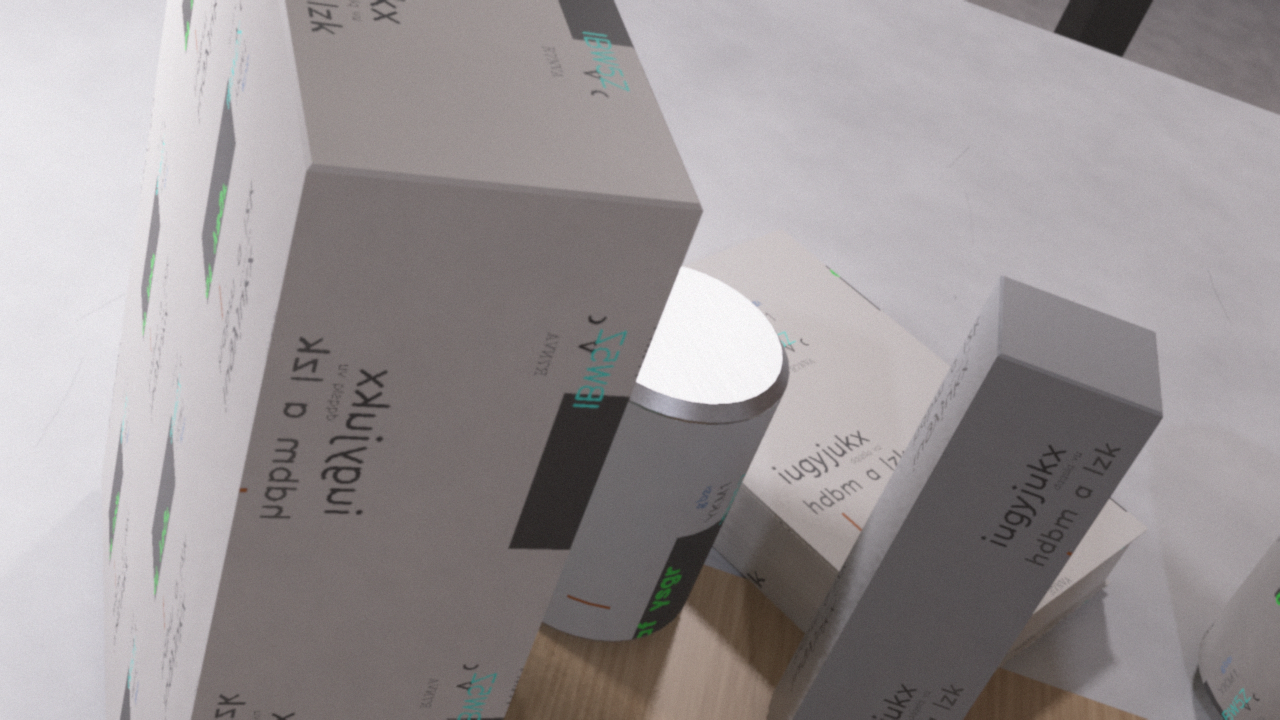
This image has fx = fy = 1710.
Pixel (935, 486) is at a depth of 18.1 in.
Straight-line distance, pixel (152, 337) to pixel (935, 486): 8.2 in.
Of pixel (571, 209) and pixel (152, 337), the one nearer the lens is pixel (571, 209).
